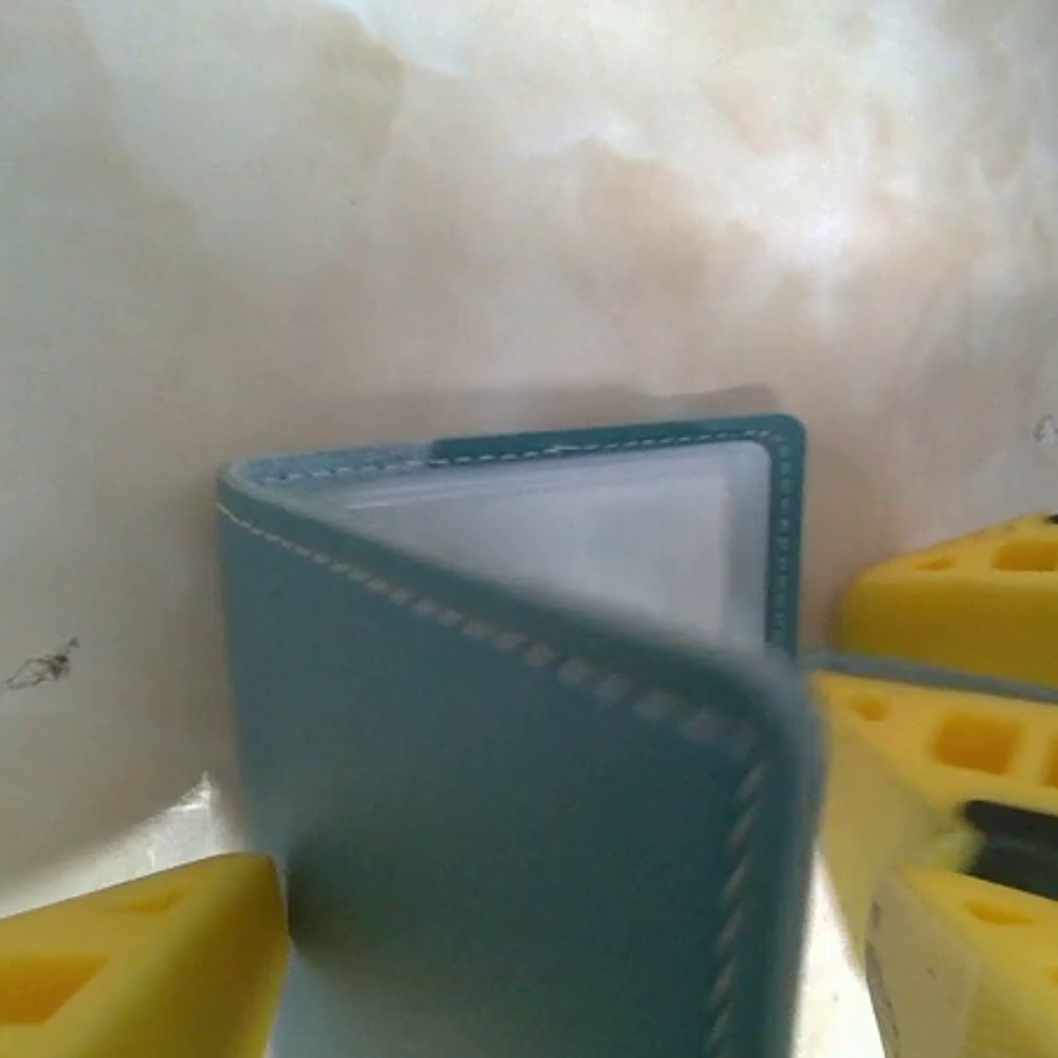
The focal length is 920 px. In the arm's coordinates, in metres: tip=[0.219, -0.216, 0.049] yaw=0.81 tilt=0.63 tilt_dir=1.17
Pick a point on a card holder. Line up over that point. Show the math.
Card holder: pixel (518, 890)
Where the gripper would land: (423, 769)
Gap right in the picture ≈ -0.015 m (as if seen from straight overhead; perspective puts the point's pixel right of the landing spot)
Gap up in the picture ≈ 0.016 m (as if seen from straight overhead; perspective puts the point's pixel below the landing spot)
Picture right, in the arm's axes = (cos(yaw), sin(yaw)) = (cos(0.81), sin(0.81)) = (0.689, 0.724)
Picture up, in the arm's axes = (-sin(yaw), cos(yaw)) = (-0.724, 0.689)
Move = gap right × picture right + gap up × picture up = -0.015 × (0.689, 0.724) + 0.016 × (-0.724, 0.689) = (-0.022, 0.000) m
New position = tip + move = (0.219, -0.216) + (-0.022, 0.000) = (0.197, -0.216) m
Length of the move = √((-0.022)² + 0.000²) = 0.022 m
Lined up before the move (within 0.02 m)? 0.022 ≥ 0.02, so no
